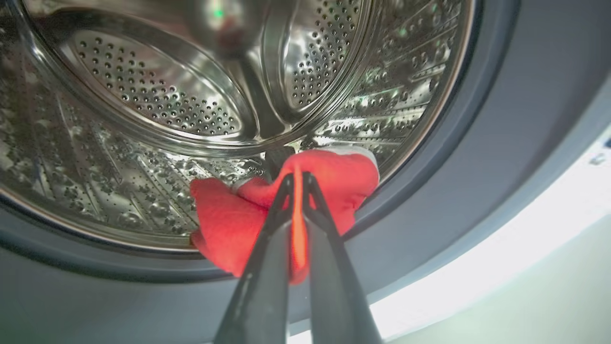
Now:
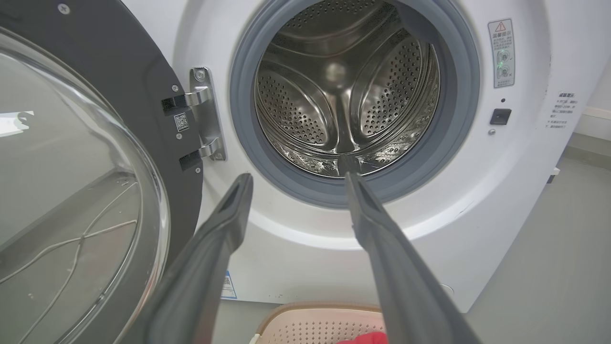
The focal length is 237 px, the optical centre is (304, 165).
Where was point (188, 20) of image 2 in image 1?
out of view
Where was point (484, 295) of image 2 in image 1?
hidden
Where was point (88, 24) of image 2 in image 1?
out of view
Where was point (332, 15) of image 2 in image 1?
out of view
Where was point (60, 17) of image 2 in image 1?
out of view
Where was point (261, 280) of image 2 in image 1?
out of view
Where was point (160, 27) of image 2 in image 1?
out of view
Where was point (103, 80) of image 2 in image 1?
out of view
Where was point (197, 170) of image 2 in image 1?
out of view
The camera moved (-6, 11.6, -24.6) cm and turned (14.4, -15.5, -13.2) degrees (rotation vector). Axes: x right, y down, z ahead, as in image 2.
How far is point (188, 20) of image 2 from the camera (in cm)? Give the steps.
Same point in image 1: out of view, so can't triangulate
Depth by eye ≈ 28.5 cm
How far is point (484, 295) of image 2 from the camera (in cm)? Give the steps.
Same point in image 1: hidden, so can't triangulate
Depth by eye ≈ 57.8 cm
